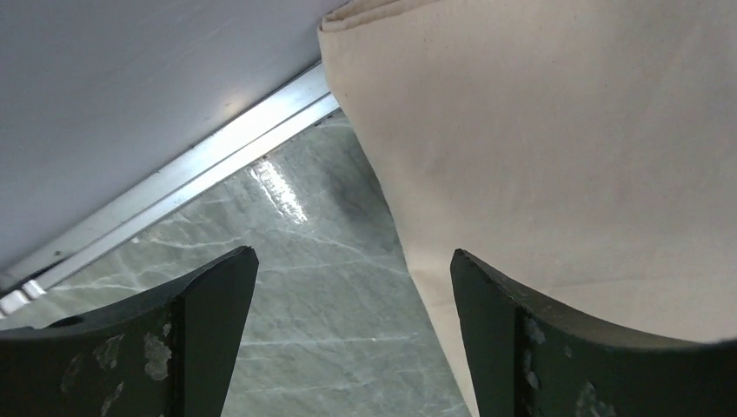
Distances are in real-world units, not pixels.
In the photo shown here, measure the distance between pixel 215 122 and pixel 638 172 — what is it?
0.686 feet

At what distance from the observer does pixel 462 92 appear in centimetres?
17.7

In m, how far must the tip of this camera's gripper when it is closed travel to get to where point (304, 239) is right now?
0.068

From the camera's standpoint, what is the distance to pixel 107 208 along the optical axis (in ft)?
0.719

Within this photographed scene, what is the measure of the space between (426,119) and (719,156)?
13.7cm

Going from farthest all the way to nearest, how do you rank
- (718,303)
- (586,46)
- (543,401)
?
(718,303) > (586,46) > (543,401)

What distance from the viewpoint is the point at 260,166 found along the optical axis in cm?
20.0

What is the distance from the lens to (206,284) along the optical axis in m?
0.104

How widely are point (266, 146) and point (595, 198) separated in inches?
6.65

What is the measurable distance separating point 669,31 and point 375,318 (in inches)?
7.79

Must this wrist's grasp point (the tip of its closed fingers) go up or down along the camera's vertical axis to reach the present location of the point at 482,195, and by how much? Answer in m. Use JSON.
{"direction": "up", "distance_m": 0.025}

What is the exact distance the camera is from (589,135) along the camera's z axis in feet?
0.579

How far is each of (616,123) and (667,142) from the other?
0.025 meters

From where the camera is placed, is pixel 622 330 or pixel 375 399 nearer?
pixel 622 330

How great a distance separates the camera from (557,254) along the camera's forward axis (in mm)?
196

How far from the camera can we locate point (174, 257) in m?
0.224

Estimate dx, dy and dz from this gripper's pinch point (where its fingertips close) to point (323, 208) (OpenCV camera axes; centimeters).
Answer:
(-1.8, -1.8, 5.4)

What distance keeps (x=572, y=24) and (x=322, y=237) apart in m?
0.157

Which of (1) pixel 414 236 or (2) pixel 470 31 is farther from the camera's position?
(1) pixel 414 236

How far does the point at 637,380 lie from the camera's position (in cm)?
4.9

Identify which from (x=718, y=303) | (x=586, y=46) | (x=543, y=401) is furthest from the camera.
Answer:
(x=718, y=303)

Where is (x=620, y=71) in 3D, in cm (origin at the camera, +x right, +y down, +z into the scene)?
(11.4, -6.3, 16.7)

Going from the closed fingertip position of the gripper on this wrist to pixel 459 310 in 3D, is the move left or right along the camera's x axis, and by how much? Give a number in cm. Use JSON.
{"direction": "right", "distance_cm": 3.9}

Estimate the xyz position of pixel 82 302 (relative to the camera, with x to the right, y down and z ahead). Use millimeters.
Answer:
(-187, 60, 242)

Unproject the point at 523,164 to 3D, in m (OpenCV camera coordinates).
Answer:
(0.077, -0.023, 0.184)

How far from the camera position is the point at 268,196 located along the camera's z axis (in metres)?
0.205

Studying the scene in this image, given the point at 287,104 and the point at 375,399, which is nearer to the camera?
the point at 287,104
